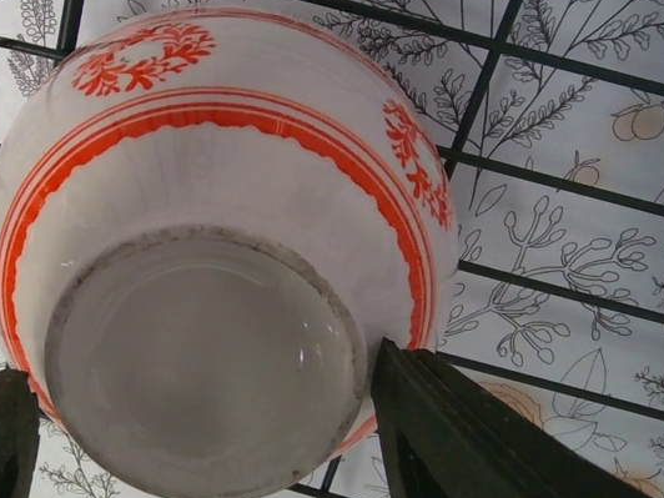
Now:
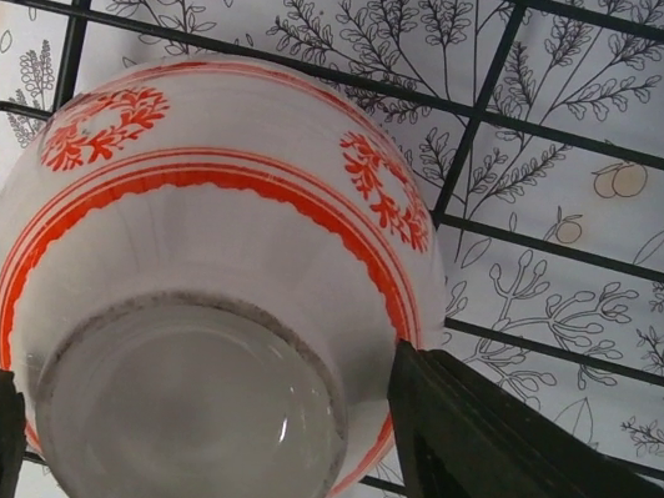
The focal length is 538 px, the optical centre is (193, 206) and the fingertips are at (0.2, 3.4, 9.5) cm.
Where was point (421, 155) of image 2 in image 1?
[435, 98]
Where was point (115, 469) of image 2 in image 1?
[120, 404]
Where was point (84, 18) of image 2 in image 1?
out of view
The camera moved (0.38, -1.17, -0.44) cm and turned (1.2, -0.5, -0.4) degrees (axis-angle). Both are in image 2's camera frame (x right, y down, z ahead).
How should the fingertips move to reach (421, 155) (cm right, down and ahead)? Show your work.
Match in image 1: (435, 98)
Lens distortion: small
Without the rotation = (435, 98) rotated by (-1.2, 0.5, 0.4) degrees = (440, 111)
Parallax in y = 111 − 155 = -44 px
Pixels from centre = 111 − 206 = -95 px
Depth = (focal length × move down − pixels from centre × move ahead) / parallax = (538 × (-1.17) − (-95) × (-0.44)) / (-44) = (-629.46 − 41.8) / (-44) = -671.26 / (-44) = 15.3 cm
Right of the camera = (x − centre x) × depth / focal length = (421 − 193) × 15.3 / 538 = 6.5 cm
Down from the camera = (y − centre y) × depth / focal length = (155 − 206) × 15.3 / 538 = -1.5 cm
From the fingertips = (right, down, depth) − fingertips = (6.5, -1.5, 15.3) − (0.2, 3.4, 9.5) = (6.3, -4.9, 5.8) cm
Between the fingers? no
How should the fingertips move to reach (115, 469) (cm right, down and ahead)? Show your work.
Match in image 1: (120, 404)
Lens distortion: small
Without the rotation = (120, 404) rotated by (-1.2, 0.5, 0.4) degrees = (123, 416)
Parallax in y = 416 − 469 = -53 px
Pixels from centre = 416 − 206 = 210 px
Depth = (focal length × move down − pixels from centre × move ahead) / parallax = (538 × (-1.17) − 210 × (-0.44)) / (-53) = (-629.46 − (-92.4)) / (-53) = -537.06 / (-53) = 10.1 cm
Right of the camera = (x − centre x) × depth / focal length = (115 − 193) × 10.1 / 538 = -1.5 cm
Down from the camera = (y − centre y) × depth / focal length = (469 − 206) × 10.1 / 538 = 4.9 cm
From the fingertips = (right, down, depth) − fingertips = (-1.5, 4.9, 10.1) − (0.2, 3.4, 9.5) = (-1.7, 1.5, 0.6) cm
Between the fingers? maybe
